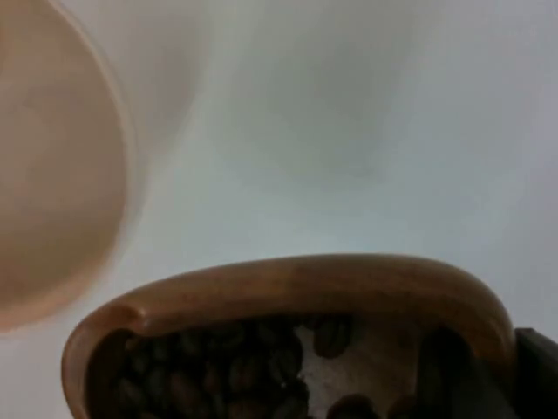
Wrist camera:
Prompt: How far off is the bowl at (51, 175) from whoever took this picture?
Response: Approximately 357 mm.

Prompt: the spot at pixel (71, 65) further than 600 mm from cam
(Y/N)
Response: N

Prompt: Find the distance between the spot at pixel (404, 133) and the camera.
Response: That's 339 mm.

